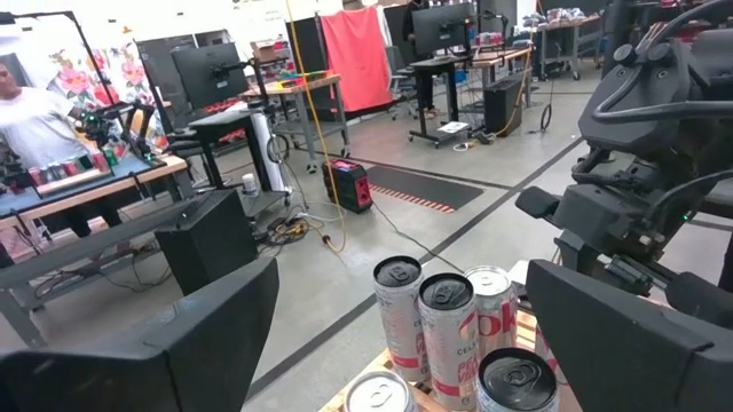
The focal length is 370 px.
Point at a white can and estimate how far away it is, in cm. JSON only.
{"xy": [447, 290], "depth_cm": 36.9}
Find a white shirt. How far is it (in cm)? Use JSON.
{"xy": [37, 132], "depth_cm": 231.5}
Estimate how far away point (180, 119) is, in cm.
325.2
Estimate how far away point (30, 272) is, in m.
2.17
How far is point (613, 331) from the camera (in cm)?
7.4
